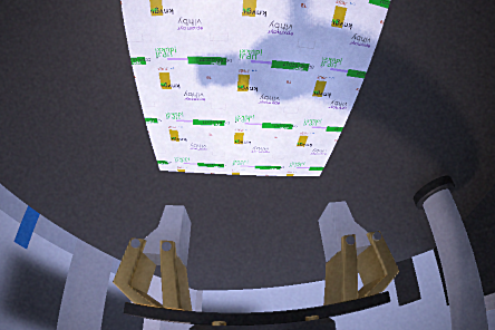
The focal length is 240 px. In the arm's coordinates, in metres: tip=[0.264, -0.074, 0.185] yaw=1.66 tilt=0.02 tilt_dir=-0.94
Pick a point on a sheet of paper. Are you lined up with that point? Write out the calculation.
Sheet of paper: at (250, 20)
Going straight down, the gripper lands at: (250, 82)
Error right in the picture ≈ -0.002 m
Error up in the picture ≈ 0.056 m
Picture right, in the arm's axes = (cos(yaw), sin(yaw)) = (cos(1.66), sin(1.66)) = (-0.089, 0.996)
Picture up, in the arm's axes = (-sin(yaw), cos(yaw)) = (-0.996, -0.089)
Move = error right × picture right + error up × picture up = -0.002 × (-0.089, 0.996) + 0.056 × (-0.996, -0.089) = (-0.056, -0.007) m
New position = tip + move = (0.264, -0.074) + (-0.056, -0.007) = (0.208, -0.081) m
Length of the move = √((-0.056)² + (-0.007)²) = 0.056 m
Lined up (within 0.02 m)? 0.056 ≥ 0.02, so no
